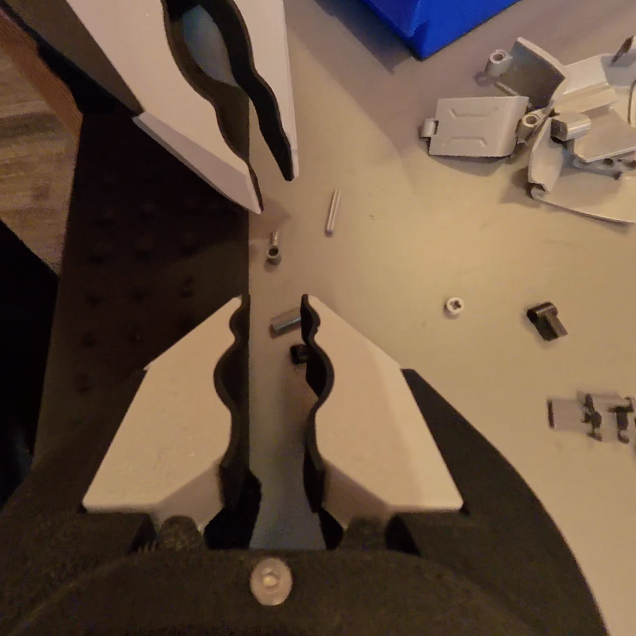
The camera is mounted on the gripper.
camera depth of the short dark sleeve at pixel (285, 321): 17.3 cm
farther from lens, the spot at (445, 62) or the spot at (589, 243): the spot at (445, 62)
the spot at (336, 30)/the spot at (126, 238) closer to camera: the spot at (126, 238)
